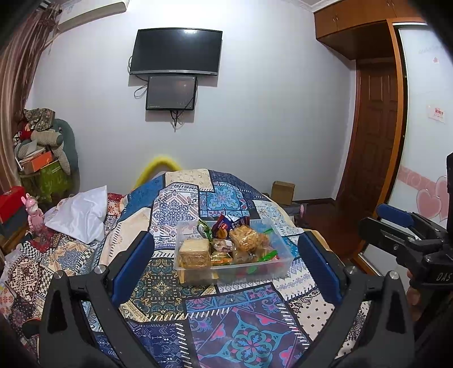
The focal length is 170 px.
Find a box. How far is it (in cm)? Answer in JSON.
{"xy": [282, 193], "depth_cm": 148.7}
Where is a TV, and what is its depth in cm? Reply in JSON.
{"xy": [161, 50], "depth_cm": 99.5}
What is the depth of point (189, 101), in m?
1.23
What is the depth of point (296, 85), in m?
1.43
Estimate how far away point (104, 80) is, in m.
1.02
